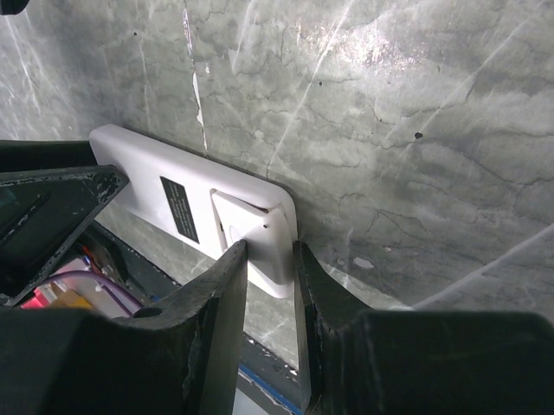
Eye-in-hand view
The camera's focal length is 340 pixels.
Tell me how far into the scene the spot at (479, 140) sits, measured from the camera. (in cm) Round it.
Roughly 9 cm from the viewpoint.

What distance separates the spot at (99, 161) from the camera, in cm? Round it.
Estimated at 20 cm.

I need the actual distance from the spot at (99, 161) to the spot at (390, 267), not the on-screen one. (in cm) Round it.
Just about 17 cm.

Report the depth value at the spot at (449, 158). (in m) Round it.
About 0.09 m from the camera.

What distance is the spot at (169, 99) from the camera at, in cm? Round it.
Maybe 16 cm.

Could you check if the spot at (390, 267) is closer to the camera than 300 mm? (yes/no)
Yes.

